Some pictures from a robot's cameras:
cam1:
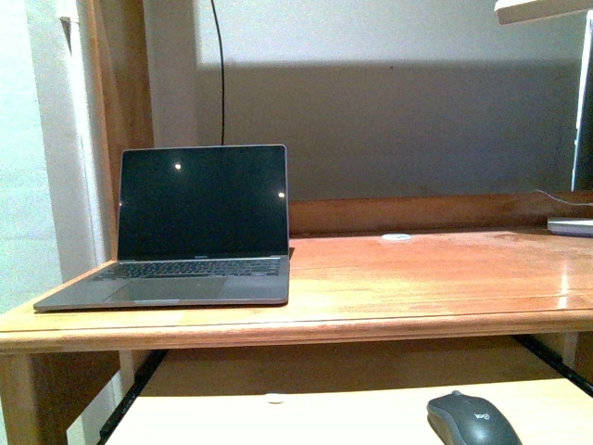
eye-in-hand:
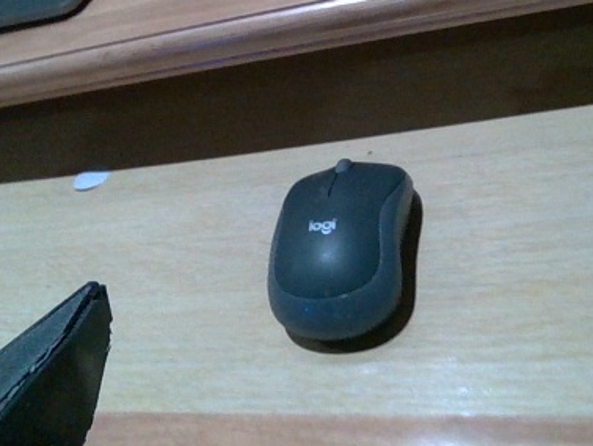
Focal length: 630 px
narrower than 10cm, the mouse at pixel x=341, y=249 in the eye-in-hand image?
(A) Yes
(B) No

(A)

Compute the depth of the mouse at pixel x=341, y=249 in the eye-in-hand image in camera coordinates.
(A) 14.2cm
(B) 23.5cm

(B)

